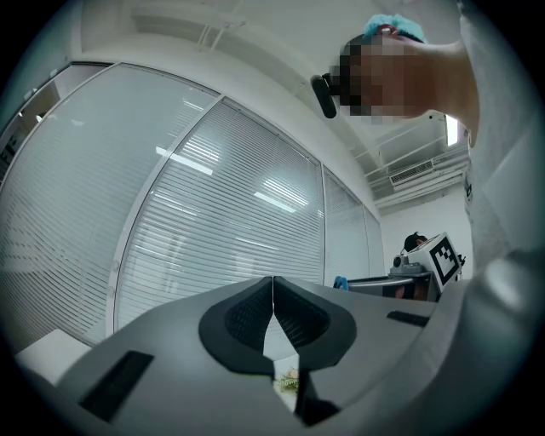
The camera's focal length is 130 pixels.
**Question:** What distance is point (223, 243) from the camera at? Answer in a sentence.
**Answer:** From where the picture was taken, point (223, 243) is about 54.1 cm away.

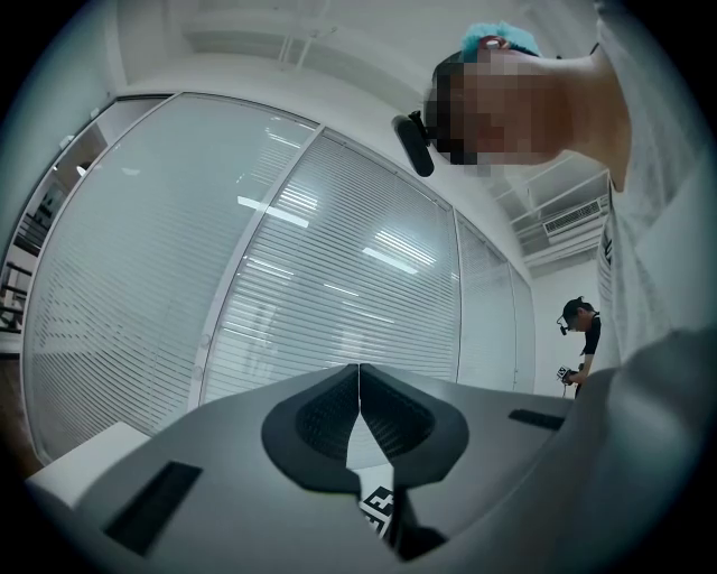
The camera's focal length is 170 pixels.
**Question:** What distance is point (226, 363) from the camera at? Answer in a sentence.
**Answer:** From where the picture was taken, point (226, 363) is about 39.7 cm away.

